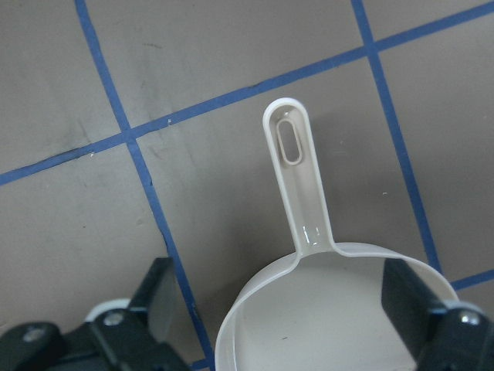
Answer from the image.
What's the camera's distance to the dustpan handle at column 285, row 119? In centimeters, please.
33.1 centimeters

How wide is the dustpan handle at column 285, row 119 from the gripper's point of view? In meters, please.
0.039 meters

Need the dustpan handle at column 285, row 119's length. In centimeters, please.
14.8 centimeters

